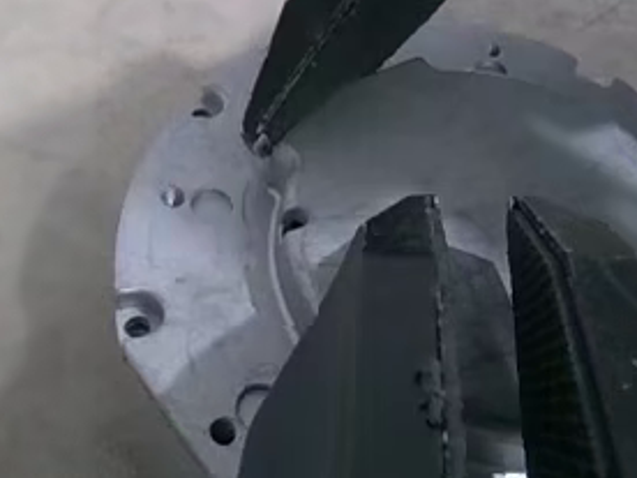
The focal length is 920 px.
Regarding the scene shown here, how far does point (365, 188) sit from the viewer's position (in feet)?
0.390

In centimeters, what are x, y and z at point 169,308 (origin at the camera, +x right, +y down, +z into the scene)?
(-1.6, 0.8, 10.5)

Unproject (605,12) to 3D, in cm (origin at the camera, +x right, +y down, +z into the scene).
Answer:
(6.2, -4.9, 18.8)

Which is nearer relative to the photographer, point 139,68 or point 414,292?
point 414,292

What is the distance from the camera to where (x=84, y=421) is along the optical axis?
0.118 meters

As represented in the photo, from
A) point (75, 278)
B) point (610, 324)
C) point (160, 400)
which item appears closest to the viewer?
point (610, 324)

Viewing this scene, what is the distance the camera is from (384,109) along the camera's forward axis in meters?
0.126

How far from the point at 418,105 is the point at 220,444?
55 mm

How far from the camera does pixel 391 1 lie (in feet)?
0.393

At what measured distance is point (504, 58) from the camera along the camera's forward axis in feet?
0.450

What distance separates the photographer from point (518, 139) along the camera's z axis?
0.128 meters

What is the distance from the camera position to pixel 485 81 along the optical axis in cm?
13.3

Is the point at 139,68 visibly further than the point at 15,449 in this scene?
Yes

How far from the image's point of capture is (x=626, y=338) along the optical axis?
7.1 cm

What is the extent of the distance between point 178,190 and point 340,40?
2.8cm

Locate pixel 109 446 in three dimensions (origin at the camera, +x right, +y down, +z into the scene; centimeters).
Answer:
(-2.5, 2.5, 11.6)

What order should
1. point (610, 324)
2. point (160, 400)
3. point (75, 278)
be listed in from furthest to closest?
1. point (75, 278)
2. point (160, 400)
3. point (610, 324)

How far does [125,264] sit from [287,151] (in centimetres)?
2.7

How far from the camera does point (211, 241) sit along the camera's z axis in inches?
4.36

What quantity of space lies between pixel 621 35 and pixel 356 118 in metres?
0.088

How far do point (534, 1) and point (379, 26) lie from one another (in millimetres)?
79

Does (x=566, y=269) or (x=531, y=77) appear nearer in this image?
(x=566, y=269)
